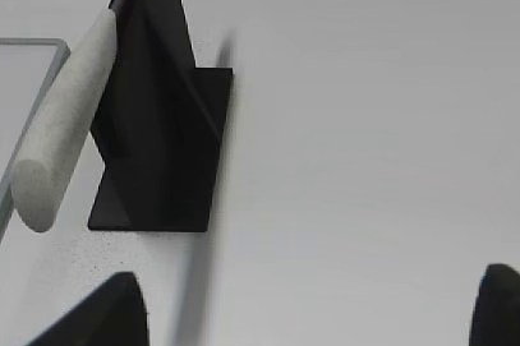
Prompt: how much to nudge the hand left or right for the handle at (49, 153)
Response: Left by 4.2 in.

Prompt: How far ahead, along the approach direction, is the handle at (49, 153) from the gripper fingers?
Response: 5.7 in.

